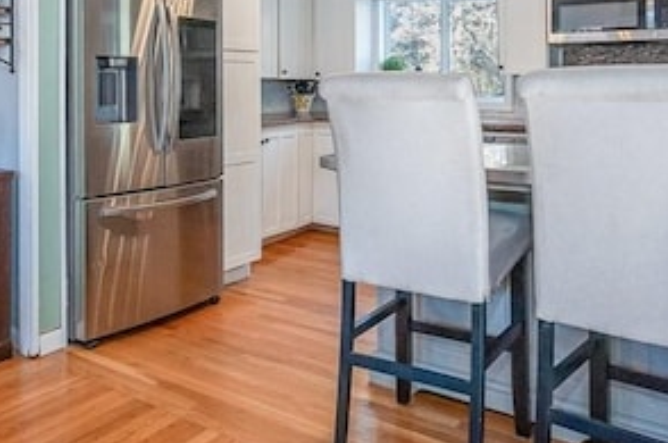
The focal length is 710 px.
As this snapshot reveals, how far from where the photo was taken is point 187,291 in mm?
3693

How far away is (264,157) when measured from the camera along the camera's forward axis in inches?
201

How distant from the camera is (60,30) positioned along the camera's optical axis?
2973 mm

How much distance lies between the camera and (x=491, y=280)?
218 centimetres

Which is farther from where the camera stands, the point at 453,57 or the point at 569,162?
the point at 453,57

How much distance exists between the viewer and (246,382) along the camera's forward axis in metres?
2.95

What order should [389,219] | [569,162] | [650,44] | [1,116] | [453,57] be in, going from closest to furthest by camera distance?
[569,162] → [389,219] → [1,116] → [650,44] → [453,57]

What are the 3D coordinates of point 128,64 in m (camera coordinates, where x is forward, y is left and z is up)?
(3.18, 0.97, 0.74)

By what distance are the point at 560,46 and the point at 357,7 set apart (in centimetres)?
160

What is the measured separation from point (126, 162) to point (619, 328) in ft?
7.27

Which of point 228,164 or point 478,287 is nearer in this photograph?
point 478,287

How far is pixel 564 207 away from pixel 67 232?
2193 millimetres

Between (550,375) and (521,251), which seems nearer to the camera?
(550,375)

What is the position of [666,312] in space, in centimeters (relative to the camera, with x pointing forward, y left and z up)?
(186, -78, -20)

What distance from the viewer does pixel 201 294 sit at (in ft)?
12.4

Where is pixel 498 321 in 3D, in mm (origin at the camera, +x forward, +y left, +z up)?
(2652, -560, -335)

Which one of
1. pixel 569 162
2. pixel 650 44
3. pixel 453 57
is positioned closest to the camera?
pixel 569 162

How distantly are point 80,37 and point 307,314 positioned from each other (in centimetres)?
182

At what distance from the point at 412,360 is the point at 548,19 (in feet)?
9.87

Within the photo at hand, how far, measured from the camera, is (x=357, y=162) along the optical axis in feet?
7.23

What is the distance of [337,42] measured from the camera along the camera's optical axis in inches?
227

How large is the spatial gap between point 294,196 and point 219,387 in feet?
9.12

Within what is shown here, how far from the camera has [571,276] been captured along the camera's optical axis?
6.39ft
